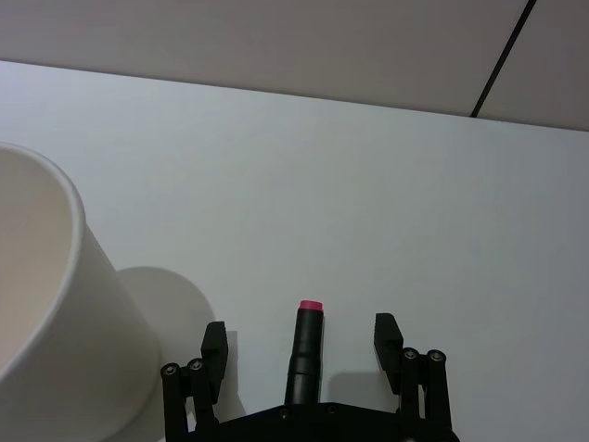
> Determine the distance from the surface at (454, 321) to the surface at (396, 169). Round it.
Approx. 11 centimetres.
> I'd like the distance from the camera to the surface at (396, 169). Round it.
Approx. 26 centimetres.
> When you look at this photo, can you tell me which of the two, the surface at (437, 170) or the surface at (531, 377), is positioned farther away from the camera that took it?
The surface at (437, 170).
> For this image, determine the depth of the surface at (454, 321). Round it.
Approx. 21 centimetres.
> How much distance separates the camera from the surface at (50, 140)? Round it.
Approx. 27 centimetres.
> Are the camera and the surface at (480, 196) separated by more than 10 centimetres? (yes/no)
Yes.
